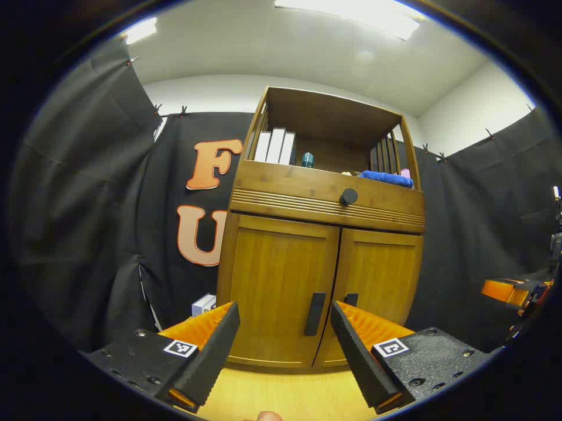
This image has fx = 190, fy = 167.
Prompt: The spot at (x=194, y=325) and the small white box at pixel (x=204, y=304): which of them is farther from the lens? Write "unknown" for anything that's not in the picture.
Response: the small white box at pixel (x=204, y=304)

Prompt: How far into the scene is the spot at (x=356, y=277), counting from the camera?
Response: approx. 0.392 m

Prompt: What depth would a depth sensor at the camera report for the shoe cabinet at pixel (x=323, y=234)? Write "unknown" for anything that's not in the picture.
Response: approx. 0.427 m

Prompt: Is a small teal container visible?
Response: yes

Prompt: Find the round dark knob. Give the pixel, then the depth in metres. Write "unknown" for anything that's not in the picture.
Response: (x=348, y=196), 0.416 m

